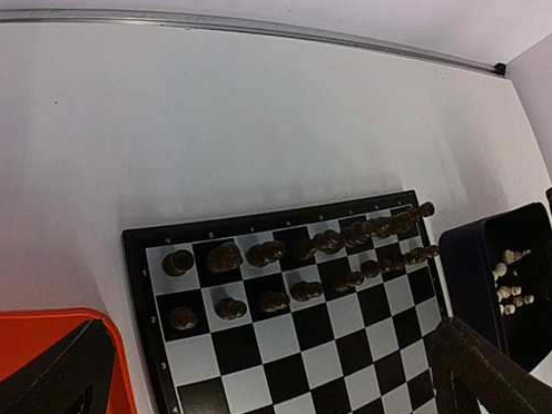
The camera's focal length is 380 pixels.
In gripper coordinates, the offset from the fingertips to the board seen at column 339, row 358 is 5.4 centimetres right, 17.1 centimetres down and 10.9 centimetres forward.
The distance between the lens and the dark blue tray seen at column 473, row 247 is 33.6 centimetres.
